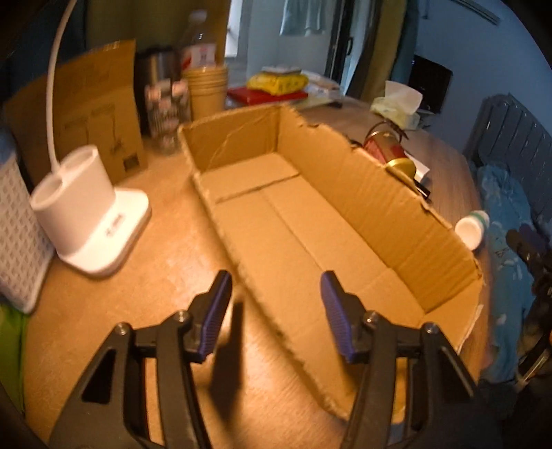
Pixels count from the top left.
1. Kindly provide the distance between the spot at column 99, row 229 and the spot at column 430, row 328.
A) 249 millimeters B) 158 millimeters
A
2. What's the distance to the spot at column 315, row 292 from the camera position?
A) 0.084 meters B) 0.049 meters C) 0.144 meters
C
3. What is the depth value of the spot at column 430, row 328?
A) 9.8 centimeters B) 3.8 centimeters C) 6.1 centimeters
C
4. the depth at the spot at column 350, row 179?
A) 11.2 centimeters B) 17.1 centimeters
B
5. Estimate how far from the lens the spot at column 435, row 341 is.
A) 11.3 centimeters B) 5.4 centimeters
B
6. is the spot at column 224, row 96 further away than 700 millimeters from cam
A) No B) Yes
A
